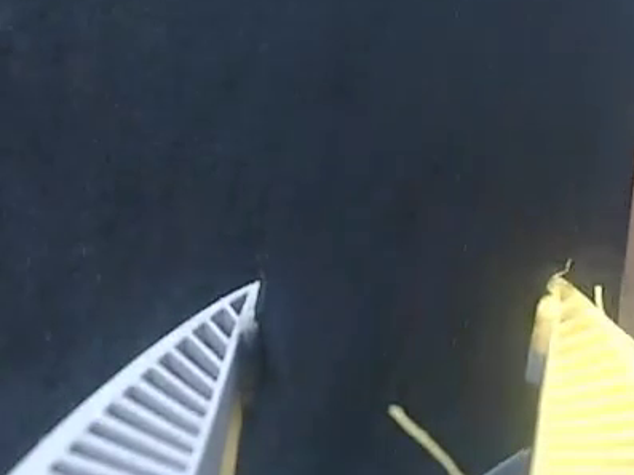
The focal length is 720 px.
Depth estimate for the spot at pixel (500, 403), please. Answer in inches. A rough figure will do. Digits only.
8

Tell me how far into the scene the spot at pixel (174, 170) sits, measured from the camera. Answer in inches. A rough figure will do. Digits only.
9

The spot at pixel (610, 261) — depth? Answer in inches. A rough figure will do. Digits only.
10

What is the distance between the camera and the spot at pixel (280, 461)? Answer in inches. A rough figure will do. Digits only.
8

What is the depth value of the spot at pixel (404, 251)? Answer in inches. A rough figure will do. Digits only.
9

